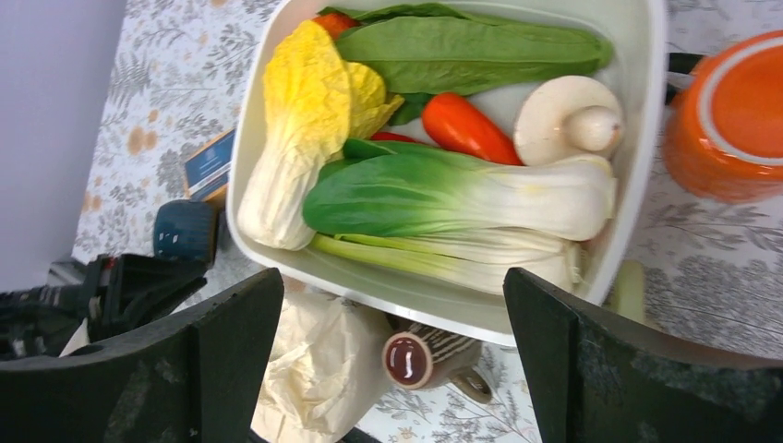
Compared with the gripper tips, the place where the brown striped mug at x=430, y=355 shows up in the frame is lower.
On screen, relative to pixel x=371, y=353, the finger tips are higher.
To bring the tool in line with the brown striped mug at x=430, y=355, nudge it right.
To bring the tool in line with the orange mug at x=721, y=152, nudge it right.
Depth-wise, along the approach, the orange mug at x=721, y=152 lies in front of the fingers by 9.0 cm.
